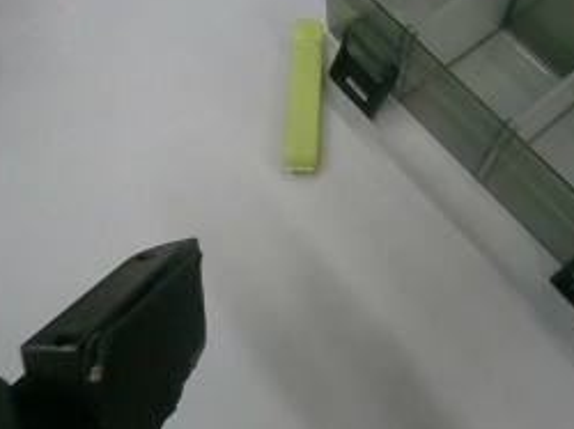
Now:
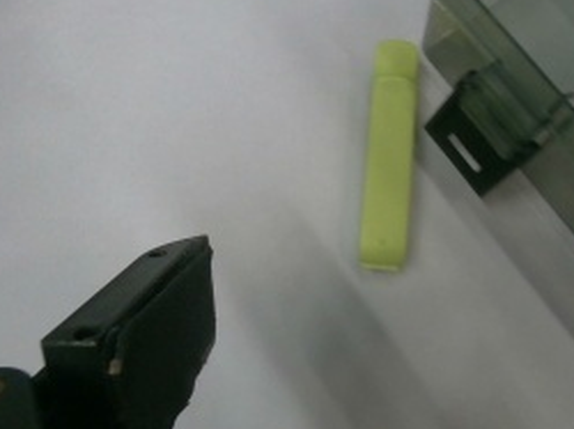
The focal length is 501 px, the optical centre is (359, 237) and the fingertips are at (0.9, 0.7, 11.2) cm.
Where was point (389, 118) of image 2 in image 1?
[302, 70]
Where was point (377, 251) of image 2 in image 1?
[295, 156]
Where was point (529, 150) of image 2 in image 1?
[391, 72]
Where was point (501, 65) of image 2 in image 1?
[369, 18]
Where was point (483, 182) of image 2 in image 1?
[370, 109]
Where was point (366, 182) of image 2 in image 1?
[286, 111]
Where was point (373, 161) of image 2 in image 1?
[291, 97]
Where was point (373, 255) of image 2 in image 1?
[293, 159]
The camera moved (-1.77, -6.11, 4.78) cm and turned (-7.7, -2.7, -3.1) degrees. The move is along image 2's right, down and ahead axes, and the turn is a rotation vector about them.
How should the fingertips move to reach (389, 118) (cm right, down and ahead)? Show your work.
Match in image 1: (302, 70)
Lens distortion: small
With the camera's turn undone = (302, 70) rotated by (7.7, 2.7, 3.1) degrees = (335, -10)
Parallax in y = -10 - 118 = -128 px
Pixels from centre = -10 - 237 = -247 px
Depth = (focal length * move down - pixels from centre * move ahead) / parallax = (501 * (-6.11) - (-247) * 4.78) / (-128) = (-3061.11 - (-1180.66)) / (-128) = -1880.45 / (-128) = 14.7 cm
Right of the camera = (x - centre x) * depth / focal length = (389 - 359) * 14.7 / 501 = 0.9 cm
Down from the camera = (y - centre y) * depth / focal length = (118 - 237) * 14.7 / 501 = -3.5 cm
From the fingertips = (right, down, depth) - fingertips = (0.9, -3.5, 14.7) - (0.9, 0.7, 11.2) = (0.0, -4.2, 3.5) cm
Is that point where the fingertips would close? no
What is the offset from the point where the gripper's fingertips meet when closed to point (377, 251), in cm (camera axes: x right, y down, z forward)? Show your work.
Match in image 1: (295, 156)
Lens distortion: small
With the camera's turn undone = (295, 156) rotated by (7.7, 2.7, 3.1) degrees = (324, 83)
Parallax in y = 83 - 251 = -168 px
Pixels from centre = 83 - 237 = -154 px
Depth = (focal length * move down - pixels from centre * move ahead) / parallax = (501 * (-6.11) - (-154) * 4.78) / (-168) = (-3061.11 - (-736.12)) / (-168) = -2324.99 / (-168) = 13.8 cm
Right of the camera = (x - centre x) * depth / focal length = (377 - 359) * 13.8 / 501 = 0.5 cm
Down from the camera = (y - centre y) * depth / focal length = (251 - 237) * 13.8 / 501 = 0.4 cm
From the fingertips = (right, down, depth) - fingertips = (0.5, 0.4, 13.8) - (0.9, 0.7, 11.2) = (-0.4, -0.3, 2.6) cm
Is that point where the fingertips would close? no
